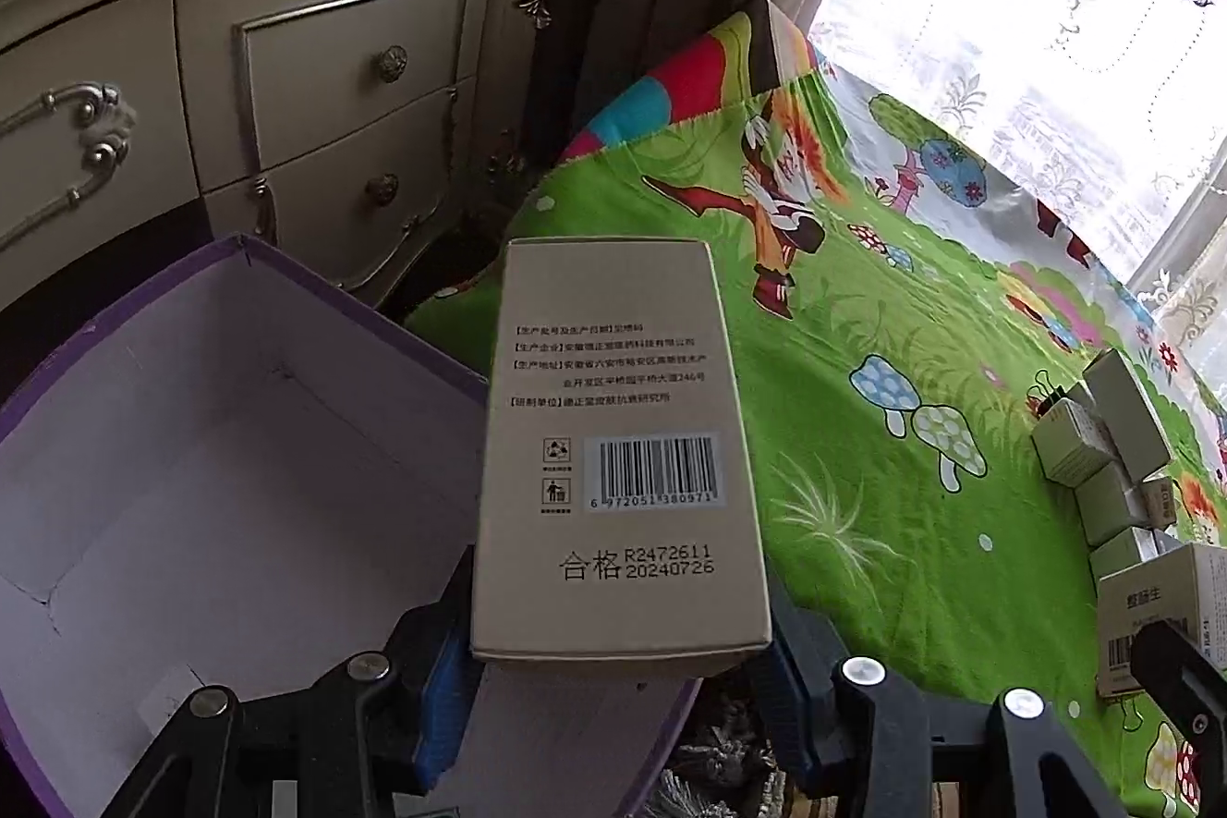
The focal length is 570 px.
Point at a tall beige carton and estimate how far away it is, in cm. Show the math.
Pixel: (617, 454)
Endpoints: (485, 456), (746, 456)
Span in the image = 746 - 485 = 261 px
Real span ≈ 4.8 cm
Depth = focal length · real span / span in the image = 570 · 4.8 / 261 = 10.5 cm
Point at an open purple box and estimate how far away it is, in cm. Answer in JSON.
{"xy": [188, 472], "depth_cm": 27.5}
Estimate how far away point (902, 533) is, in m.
0.237
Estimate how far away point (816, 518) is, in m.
0.228
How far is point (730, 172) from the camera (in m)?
0.370
